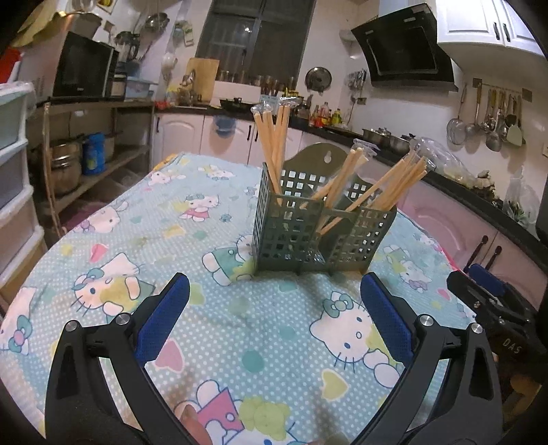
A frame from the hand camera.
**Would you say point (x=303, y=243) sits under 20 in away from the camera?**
Yes

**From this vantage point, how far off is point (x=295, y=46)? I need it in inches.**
Roughly 69.1 in

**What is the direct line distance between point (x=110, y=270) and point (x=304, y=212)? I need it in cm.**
Roughly 23.8 cm

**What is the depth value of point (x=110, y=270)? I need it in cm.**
Roughly 18.8 cm

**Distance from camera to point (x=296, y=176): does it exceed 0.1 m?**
Yes

